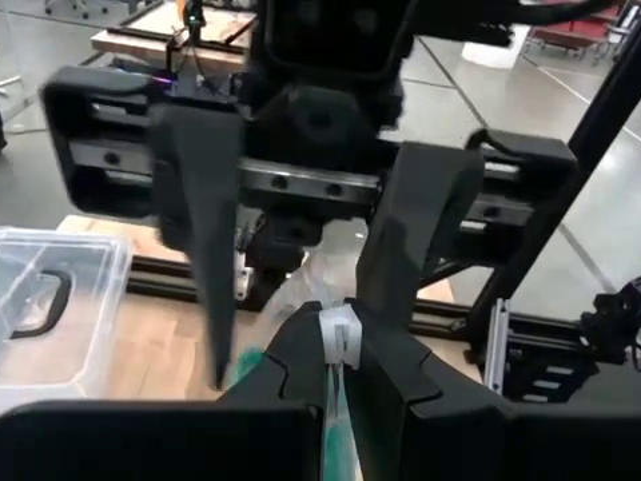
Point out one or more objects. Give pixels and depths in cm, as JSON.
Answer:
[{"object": "black handle", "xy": [63, 294], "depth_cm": 47.6}]

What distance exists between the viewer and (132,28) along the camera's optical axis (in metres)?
1.92

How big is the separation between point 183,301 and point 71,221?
1.009 ft

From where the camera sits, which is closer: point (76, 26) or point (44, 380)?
point (44, 380)

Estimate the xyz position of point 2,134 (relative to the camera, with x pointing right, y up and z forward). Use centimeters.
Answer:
(-177.6, 59.3, 228.9)

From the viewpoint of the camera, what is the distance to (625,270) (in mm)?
2522

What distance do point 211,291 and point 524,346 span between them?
2.574ft

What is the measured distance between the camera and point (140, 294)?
27.61 inches

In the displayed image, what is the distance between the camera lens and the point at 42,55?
3.44 m

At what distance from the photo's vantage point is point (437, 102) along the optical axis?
4.18m

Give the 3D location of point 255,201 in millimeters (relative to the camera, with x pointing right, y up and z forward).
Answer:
(-25, 15, 167)

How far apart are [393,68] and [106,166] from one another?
0.355ft

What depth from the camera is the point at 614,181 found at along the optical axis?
11.652 ft

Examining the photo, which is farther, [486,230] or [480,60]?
[480,60]

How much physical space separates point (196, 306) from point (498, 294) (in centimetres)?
48.2

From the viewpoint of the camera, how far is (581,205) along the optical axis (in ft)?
10.15

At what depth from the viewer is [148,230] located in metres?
0.83

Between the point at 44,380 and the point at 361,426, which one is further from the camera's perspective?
the point at 44,380
